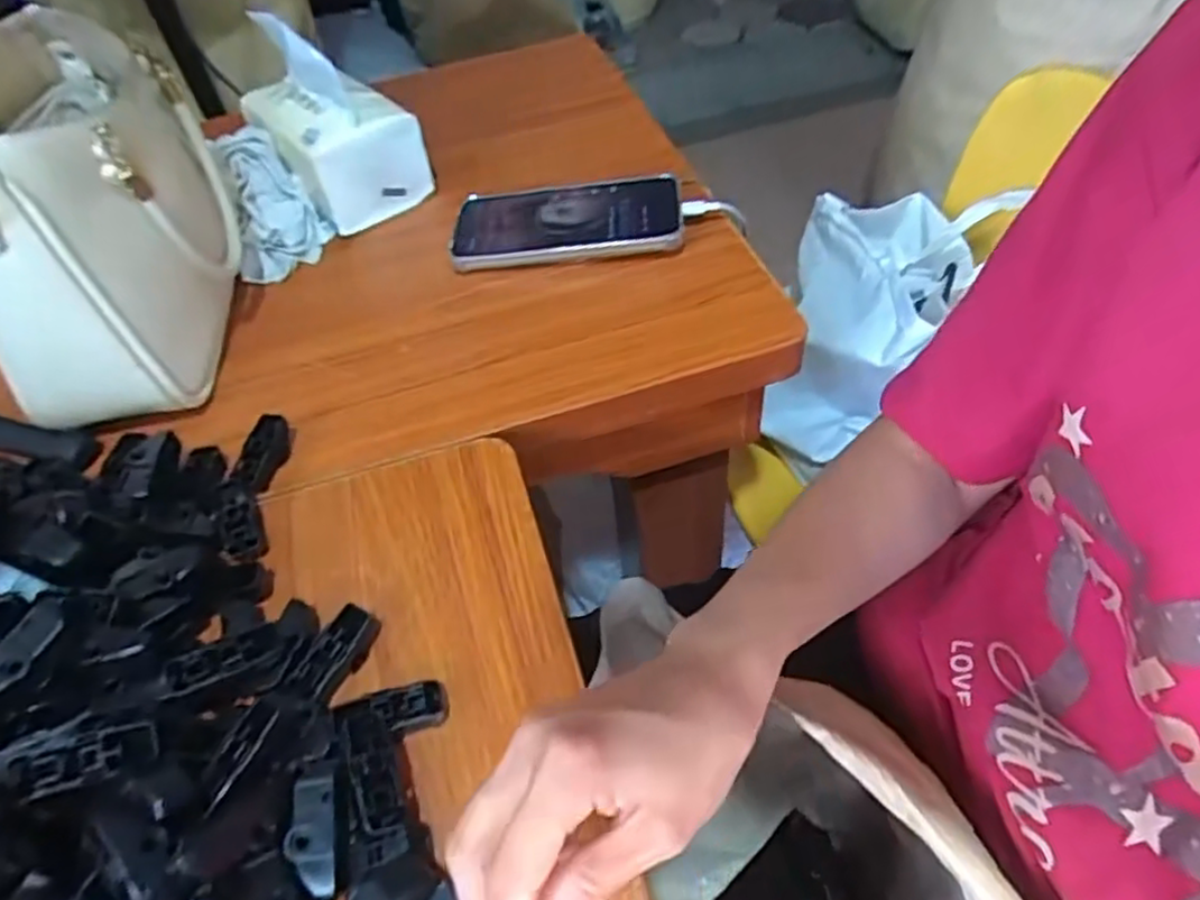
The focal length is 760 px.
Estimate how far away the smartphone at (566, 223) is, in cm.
56.7
